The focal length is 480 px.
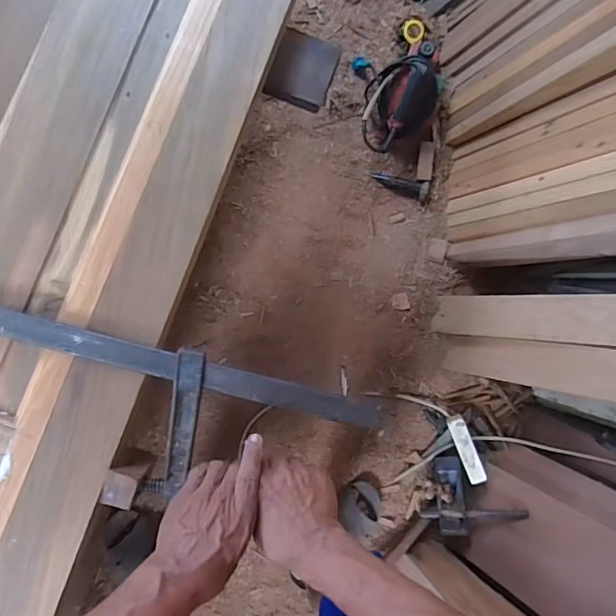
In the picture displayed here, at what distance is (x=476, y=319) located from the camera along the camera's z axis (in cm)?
108.5

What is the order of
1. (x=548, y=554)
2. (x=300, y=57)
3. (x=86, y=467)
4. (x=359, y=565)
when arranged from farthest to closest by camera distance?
(x=548, y=554) → (x=300, y=57) → (x=86, y=467) → (x=359, y=565)

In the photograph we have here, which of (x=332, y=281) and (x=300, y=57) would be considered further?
(x=332, y=281)

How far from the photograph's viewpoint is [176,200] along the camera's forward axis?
1.785 feet

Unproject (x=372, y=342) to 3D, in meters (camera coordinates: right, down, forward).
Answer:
(0.159, 0.086, 1.190)

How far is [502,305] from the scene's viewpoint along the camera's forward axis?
40.15 inches

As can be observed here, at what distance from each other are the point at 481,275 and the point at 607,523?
0.631 meters

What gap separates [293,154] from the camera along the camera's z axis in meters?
1.242

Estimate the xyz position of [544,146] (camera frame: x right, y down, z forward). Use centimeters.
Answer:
(47.6, -32.6, 96.9)

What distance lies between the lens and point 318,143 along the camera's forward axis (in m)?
1.248

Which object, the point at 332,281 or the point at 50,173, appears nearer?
the point at 50,173

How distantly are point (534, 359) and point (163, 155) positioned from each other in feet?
2.596

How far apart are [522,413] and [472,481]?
0.827 ft

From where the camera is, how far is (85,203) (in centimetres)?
54.8

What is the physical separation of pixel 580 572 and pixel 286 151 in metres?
1.170

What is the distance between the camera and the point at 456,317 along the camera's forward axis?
3.737ft

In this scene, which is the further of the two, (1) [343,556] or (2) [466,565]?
(2) [466,565]

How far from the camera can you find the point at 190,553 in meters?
0.449

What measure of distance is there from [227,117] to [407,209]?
2.534 feet

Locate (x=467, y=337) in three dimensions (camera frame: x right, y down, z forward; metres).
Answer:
(0.367, 0.067, 1.101)

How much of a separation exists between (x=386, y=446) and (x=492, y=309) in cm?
41.7

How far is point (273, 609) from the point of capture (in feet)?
3.784

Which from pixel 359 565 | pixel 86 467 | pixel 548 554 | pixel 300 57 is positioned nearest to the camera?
pixel 359 565
